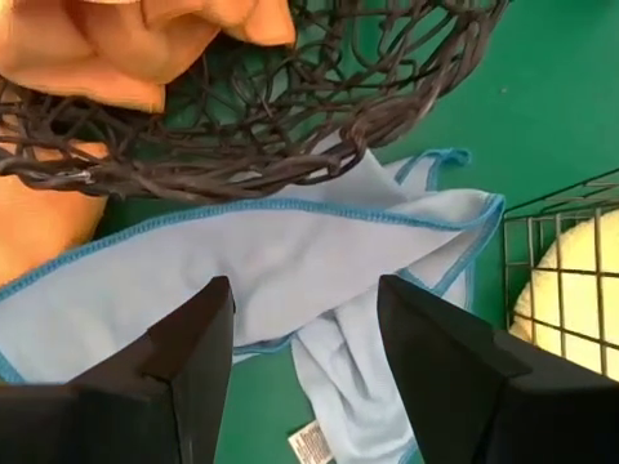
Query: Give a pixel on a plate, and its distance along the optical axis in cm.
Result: This photo doesn't show any plate.
